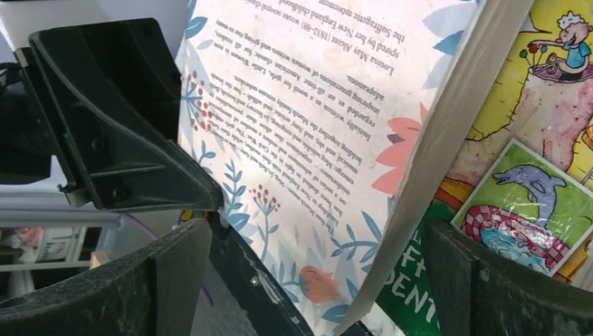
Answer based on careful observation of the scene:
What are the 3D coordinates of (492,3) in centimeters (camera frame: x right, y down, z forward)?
(4.7, -3.9, 9.0)

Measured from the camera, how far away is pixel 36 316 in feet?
0.21

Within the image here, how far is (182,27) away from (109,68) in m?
0.57

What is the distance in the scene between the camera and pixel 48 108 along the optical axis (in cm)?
21.5

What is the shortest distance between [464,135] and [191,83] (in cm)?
12.6

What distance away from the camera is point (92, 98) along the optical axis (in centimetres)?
20.3

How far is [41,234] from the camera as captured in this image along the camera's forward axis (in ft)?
7.65

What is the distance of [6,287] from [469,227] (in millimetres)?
2975

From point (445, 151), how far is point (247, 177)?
0.09 metres

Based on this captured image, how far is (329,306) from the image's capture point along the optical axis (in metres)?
0.15

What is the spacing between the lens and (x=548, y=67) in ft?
0.38

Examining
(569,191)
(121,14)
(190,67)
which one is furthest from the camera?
(121,14)

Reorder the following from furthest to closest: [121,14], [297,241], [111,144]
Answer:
[121,14] → [111,144] → [297,241]

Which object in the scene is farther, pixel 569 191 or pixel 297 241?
pixel 297 241

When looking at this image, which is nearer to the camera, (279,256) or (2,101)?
(279,256)

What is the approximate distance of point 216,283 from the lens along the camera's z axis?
1.844ft

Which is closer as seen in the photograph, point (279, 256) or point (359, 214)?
point (359, 214)

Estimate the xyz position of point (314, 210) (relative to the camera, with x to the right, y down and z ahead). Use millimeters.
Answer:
(7, 17, 155)

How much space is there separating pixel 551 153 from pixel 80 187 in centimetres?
23.4

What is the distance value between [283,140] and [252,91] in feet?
0.08

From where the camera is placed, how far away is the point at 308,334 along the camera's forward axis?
0.42 metres

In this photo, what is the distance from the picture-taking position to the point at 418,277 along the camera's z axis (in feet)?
0.51

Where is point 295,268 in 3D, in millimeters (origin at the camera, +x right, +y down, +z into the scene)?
(0, 43, 167)
